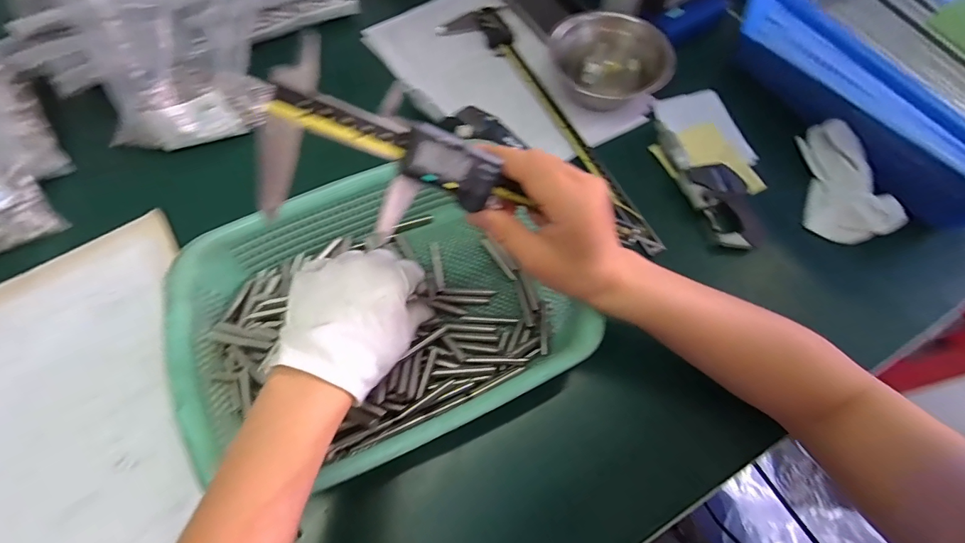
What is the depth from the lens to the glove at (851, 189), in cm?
42.4
